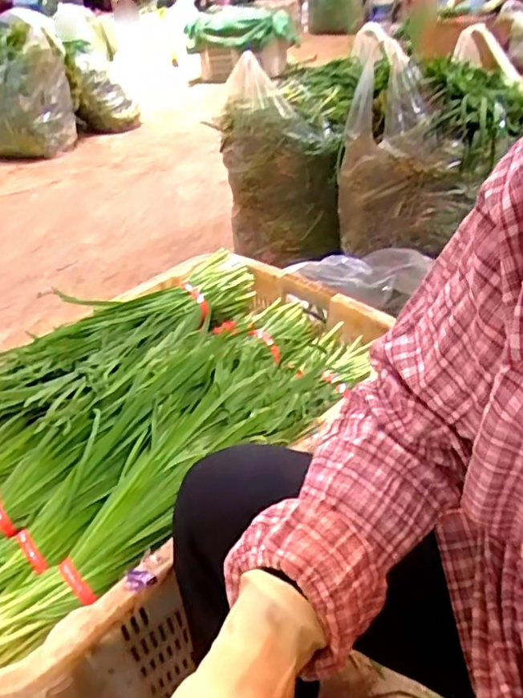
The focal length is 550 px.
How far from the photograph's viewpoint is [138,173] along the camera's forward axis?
233.2 centimetres

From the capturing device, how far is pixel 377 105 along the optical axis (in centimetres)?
110.4

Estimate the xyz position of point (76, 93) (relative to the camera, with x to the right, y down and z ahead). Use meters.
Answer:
(-0.872, -1.205, 2.600)

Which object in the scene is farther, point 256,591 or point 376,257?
point 376,257

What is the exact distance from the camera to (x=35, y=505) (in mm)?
631

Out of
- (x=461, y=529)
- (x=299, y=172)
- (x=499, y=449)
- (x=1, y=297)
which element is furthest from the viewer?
(x=1, y=297)

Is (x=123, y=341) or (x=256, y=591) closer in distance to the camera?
(x=256, y=591)

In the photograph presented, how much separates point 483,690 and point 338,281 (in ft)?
2.95

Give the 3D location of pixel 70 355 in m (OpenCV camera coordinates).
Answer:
(-0.267, 0.010, 0.773)

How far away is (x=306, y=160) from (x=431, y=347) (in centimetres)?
103.7

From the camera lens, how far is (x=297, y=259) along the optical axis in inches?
57.90

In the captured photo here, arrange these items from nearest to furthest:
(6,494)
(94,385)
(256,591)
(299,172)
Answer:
(256,591), (6,494), (94,385), (299,172)

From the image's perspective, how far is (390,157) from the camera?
1.06m

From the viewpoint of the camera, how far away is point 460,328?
32.0 cm

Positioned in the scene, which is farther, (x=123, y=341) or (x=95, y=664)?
(x=123, y=341)

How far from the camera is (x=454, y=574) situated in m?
0.43

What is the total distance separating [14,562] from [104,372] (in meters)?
0.25

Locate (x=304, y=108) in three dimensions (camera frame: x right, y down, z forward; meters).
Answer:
(0.102, -0.568, 1.304)

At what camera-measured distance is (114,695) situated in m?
0.60

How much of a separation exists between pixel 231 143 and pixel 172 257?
0.50m

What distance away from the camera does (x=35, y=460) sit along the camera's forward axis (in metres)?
0.66

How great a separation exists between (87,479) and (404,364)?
42.3cm

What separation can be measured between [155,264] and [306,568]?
1508 mm
